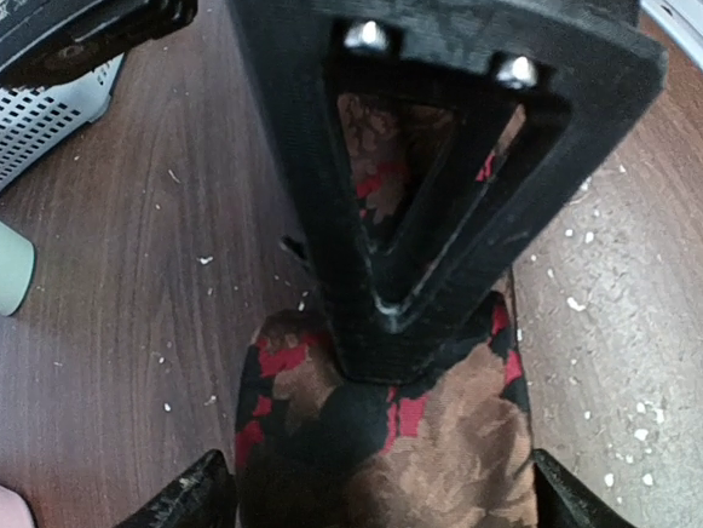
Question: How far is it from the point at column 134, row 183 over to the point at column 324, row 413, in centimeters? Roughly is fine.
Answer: ~20 cm

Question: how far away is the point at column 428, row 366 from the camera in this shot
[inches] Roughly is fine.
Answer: ~3 in

